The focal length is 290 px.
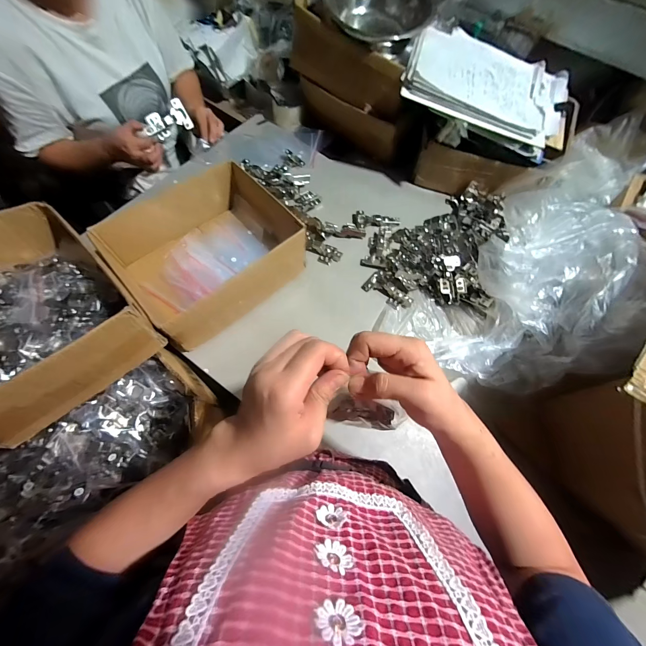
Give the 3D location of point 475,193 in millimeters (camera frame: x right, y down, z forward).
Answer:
(394, -335, 749)

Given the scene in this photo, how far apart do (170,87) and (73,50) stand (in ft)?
0.731

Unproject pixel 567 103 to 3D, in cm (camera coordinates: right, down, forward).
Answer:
(59.0, -52.9, 69.8)

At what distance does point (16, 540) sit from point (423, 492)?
24.39 inches

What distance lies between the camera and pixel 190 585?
0.619 feet

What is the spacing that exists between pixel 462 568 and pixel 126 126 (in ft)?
3.164

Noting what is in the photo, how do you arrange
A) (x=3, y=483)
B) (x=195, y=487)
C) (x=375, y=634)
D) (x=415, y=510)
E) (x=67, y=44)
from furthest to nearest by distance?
(x=67, y=44)
(x=3, y=483)
(x=415, y=510)
(x=195, y=487)
(x=375, y=634)

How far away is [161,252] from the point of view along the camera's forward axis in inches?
25.05

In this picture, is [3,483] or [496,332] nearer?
[3,483]

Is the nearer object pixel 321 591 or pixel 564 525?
pixel 321 591

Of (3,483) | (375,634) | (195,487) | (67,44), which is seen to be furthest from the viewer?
(67,44)

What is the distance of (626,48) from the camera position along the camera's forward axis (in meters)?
0.625

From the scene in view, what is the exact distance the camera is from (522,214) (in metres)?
0.613

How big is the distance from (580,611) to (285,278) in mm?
583

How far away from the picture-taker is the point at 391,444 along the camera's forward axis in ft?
1.755

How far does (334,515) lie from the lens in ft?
0.846

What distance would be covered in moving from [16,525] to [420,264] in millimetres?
814

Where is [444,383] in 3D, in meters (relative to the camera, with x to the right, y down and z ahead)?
(0.106, 0.053, 0.253)

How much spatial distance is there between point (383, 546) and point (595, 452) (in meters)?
0.481

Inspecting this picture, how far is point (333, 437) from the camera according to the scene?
52.6 cm

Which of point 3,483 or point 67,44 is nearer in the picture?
point 3,483

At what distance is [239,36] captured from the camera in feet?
3.025

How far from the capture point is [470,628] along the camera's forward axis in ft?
0.612
